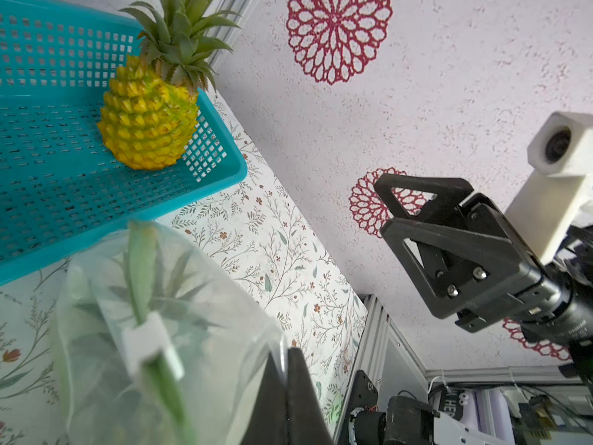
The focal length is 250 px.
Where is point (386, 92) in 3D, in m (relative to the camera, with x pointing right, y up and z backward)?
(0.178, 0.240, -0.493)

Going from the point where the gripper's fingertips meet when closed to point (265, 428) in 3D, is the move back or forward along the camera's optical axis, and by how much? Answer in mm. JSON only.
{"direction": "back", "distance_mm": 35}

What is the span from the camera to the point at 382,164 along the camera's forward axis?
557mm

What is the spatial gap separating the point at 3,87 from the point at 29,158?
9.0 cm

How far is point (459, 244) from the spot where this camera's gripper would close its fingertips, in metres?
0.137

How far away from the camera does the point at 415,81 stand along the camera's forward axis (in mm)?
464

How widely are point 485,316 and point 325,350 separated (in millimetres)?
363

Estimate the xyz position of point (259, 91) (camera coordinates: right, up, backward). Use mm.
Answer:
(-95, 308, -620)

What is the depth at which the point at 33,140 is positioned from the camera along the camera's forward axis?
30.0 centimetres

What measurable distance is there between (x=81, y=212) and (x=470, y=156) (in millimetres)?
628

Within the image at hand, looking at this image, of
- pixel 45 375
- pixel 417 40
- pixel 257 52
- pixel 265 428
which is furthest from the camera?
pixel 257 52

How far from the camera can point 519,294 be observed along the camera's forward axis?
0.171m

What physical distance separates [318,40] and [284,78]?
0.106m

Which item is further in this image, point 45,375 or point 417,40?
point 417,40

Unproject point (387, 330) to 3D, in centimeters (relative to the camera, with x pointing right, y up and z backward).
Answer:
(24.4, -27.3, -67.8)

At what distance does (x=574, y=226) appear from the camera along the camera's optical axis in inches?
7.13

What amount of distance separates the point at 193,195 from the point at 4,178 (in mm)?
197

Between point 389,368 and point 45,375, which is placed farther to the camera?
point 389,368

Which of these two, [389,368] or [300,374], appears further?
[389,368]

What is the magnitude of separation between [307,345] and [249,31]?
0.646 metres

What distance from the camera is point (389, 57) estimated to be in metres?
0.467

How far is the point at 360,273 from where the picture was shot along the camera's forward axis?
27.83 inches

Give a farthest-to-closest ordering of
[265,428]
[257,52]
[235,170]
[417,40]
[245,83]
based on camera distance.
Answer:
[245,83]
[257,52]
[417,40]
[235,170]
[265,428]

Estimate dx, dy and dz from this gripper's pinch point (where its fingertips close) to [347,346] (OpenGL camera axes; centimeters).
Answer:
(11.1, -20.3, -44.9)

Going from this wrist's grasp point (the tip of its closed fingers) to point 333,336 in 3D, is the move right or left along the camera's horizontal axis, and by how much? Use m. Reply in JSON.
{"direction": "right", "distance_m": 0.079}

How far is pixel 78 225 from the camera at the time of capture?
0.970 feet

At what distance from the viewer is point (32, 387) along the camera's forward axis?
0.742 feet
